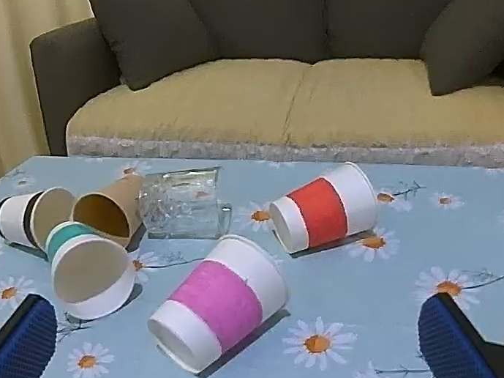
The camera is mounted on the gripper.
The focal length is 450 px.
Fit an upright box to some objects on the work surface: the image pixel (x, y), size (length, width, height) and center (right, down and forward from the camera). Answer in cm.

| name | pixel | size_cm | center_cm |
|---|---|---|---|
| white paper cup | [227, 297] | [9.6, 4.7, 6.8] | [-2.3, 9.4, 32.0] |

